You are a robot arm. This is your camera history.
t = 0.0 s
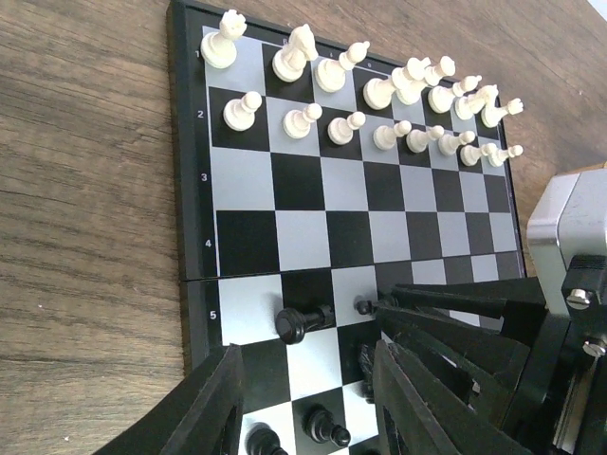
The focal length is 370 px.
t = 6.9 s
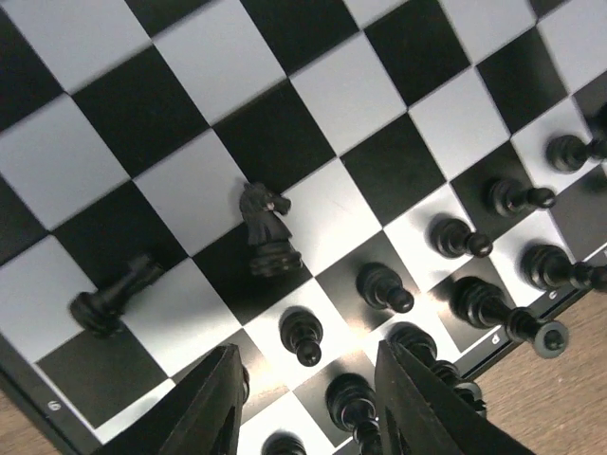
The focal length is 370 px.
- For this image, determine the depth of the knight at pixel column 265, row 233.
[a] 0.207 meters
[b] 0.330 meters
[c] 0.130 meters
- c
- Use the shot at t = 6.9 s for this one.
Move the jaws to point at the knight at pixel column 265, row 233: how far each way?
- 0.015 meters to the left, then 0.016 meters up
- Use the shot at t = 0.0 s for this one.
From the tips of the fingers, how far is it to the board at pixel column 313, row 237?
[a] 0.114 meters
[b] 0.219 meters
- a
